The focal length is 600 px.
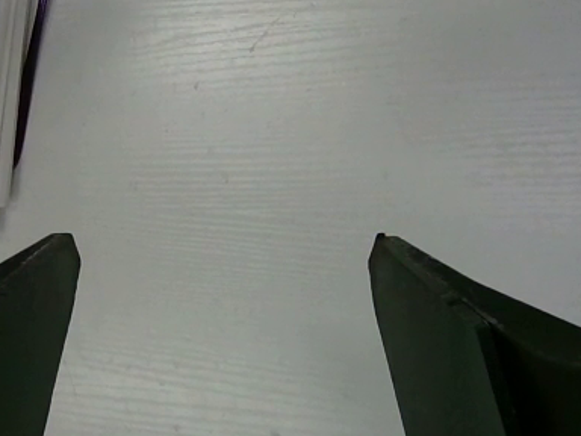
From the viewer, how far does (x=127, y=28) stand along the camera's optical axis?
1.024 ft

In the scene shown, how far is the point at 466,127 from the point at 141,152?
0.164 meters

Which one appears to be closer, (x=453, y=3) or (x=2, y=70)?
(x=453, y=3)

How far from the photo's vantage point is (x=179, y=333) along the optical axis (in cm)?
31.5

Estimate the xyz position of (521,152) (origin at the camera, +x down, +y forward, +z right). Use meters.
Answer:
(-0.030, 0.275, 0.102)

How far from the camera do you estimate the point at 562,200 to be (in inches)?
10.76

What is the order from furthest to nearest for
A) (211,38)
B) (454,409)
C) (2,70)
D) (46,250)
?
1. (2,70)
2. (211,38)
3. (46,250)
4. (454,409)

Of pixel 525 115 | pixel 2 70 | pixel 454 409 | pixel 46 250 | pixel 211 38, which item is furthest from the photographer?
pixel 2 70

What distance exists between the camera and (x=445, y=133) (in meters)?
0.281

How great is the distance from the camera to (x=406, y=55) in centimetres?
28.3

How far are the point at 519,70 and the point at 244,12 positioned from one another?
13.3cm

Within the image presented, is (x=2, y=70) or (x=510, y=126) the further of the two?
(x=2, y=70)

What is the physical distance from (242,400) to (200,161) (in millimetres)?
124

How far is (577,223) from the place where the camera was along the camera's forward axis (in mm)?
273

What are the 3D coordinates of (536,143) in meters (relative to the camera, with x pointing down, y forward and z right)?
(-0.034, 0.274, 0.108)

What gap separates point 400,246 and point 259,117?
0.586 ft

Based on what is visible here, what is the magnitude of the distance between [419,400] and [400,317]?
17 mm

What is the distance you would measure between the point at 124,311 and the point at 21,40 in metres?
0.167

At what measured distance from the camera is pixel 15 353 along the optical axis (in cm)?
10.5

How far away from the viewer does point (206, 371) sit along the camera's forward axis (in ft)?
1.027

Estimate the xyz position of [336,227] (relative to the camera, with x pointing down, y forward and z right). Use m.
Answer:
(0.004, 0.295, 0.022)

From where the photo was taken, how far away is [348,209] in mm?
293
